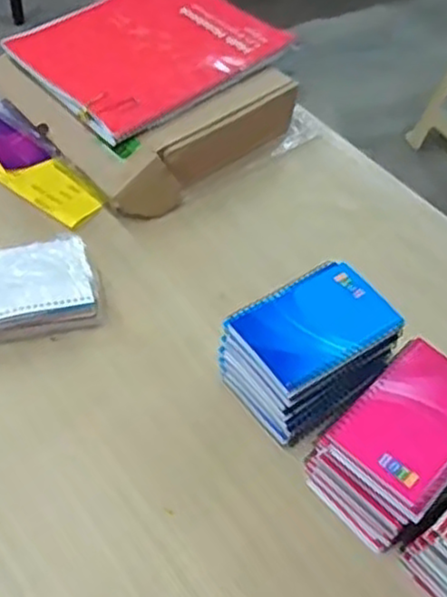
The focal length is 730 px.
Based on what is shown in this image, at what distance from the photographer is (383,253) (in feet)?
2.61

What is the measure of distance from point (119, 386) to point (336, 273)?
22.6 cm

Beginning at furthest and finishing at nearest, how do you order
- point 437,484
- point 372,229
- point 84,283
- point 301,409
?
point 372,229, point 84,283, point 301,409, point 437,484

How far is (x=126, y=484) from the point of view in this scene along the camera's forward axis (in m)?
0.62

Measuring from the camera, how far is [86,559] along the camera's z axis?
1.925 feet

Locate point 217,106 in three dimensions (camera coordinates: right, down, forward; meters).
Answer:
(-0.008, -0.219, 0.831)

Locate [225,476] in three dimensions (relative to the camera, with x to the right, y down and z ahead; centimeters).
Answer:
(0.1, 14.9, 61.0)

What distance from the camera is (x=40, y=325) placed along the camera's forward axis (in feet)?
2.26

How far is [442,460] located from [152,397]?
0.25 meters

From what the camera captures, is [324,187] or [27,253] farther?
[324,187]

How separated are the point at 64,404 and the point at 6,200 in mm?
272

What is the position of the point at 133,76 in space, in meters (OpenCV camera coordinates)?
(-0.103, -0.254, 0.827)

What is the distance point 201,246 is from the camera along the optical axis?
2.597 feet

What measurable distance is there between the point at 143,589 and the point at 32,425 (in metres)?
0.18

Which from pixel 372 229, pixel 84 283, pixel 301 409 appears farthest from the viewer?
pixel 372 229

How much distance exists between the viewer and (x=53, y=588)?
0.57 m

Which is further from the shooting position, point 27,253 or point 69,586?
point 27,253

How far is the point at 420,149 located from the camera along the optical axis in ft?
8.50

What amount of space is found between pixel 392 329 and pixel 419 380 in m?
0.05

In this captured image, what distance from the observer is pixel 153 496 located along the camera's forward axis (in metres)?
0.61

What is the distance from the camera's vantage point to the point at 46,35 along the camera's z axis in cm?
87.7

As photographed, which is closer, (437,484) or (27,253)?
(437,484)

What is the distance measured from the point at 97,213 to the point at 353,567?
0.45 metres
